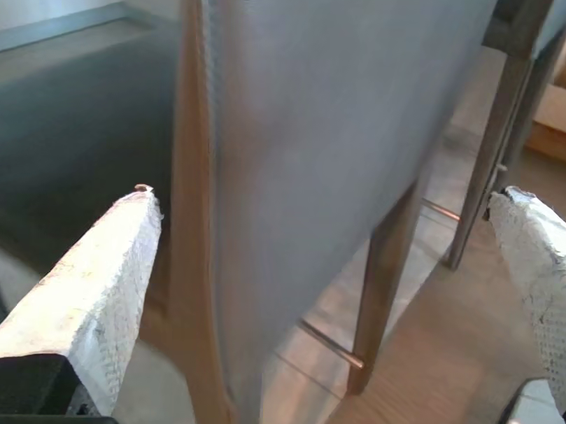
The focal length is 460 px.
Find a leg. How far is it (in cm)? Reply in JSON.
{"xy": [392, 234], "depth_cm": 55.7}
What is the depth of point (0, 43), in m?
1.730
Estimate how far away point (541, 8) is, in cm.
70.5
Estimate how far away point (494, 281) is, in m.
1.148
